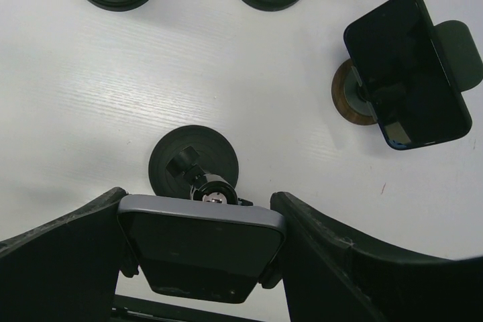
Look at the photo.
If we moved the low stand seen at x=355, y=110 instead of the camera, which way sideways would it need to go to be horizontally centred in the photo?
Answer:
left
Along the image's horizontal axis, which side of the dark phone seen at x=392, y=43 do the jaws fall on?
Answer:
left
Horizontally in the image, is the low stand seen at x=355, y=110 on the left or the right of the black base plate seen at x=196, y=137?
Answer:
right
